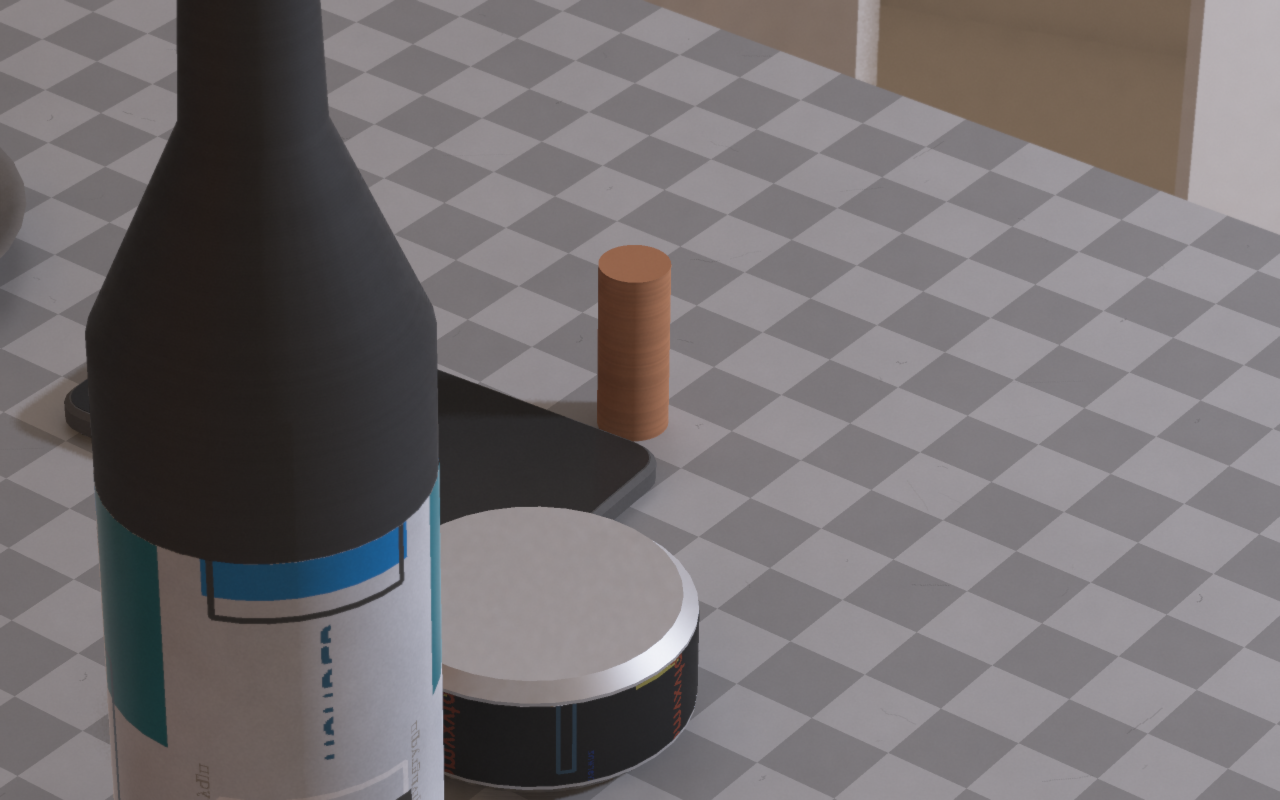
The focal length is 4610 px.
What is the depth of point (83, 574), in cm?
124.2
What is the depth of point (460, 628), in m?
1.163
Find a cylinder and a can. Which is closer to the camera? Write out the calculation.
Cylinder: at (633, 342), depth ≈ 128.2 cm
Can: at (561, 649), depth ≈ 115.6 cm
Comparison: 115.6 < 128.2
Answer: can
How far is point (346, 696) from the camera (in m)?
1.011
